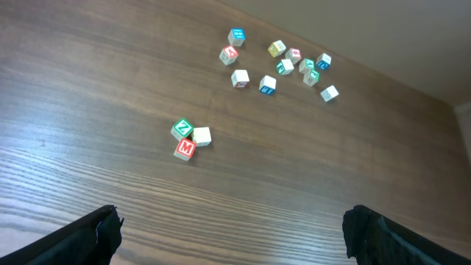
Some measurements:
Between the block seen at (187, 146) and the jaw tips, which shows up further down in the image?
The jaw tips
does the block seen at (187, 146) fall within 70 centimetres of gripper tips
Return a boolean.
True
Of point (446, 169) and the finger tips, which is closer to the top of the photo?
Point (446, 169)
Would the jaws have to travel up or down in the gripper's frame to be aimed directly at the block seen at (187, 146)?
Down
